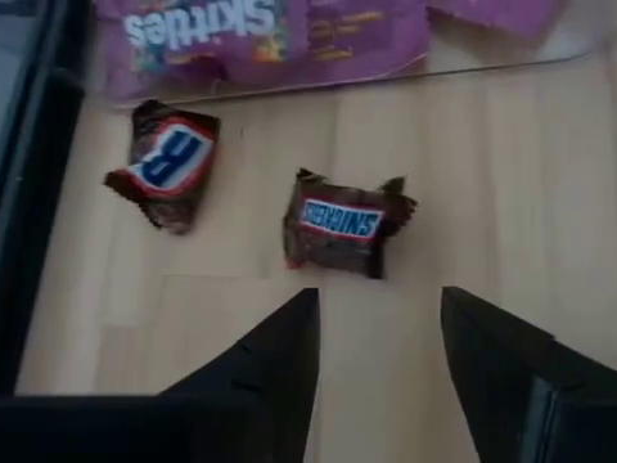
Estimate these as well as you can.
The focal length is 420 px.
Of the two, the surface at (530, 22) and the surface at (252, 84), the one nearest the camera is the surface at (530, 22).
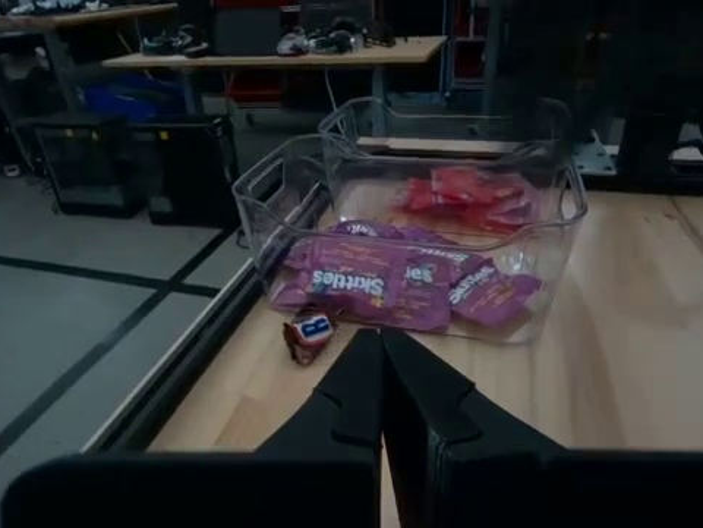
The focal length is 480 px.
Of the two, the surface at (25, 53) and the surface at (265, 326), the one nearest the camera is the surface at (265, 326).
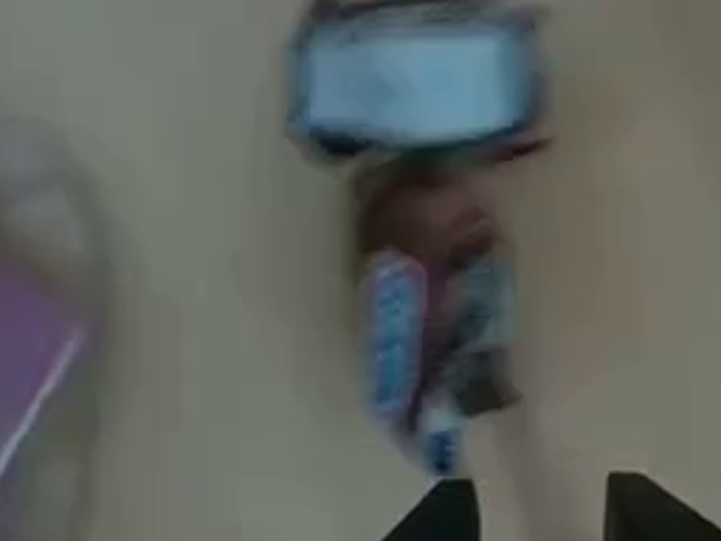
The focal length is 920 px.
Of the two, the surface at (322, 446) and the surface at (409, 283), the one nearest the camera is the surface at (409, 283).
